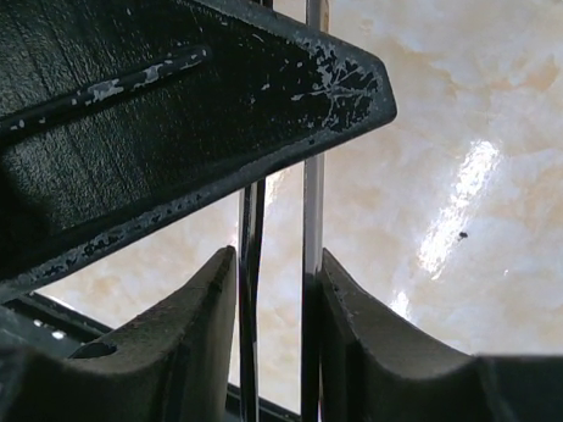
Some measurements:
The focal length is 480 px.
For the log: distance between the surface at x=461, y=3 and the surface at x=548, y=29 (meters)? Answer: 0.052
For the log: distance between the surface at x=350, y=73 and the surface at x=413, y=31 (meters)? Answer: 0.218
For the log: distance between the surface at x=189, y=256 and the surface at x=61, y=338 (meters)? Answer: 0.124
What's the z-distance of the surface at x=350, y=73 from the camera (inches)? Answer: 3.4
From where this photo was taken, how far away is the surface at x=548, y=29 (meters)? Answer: 0.267
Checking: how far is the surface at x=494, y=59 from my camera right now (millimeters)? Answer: 276
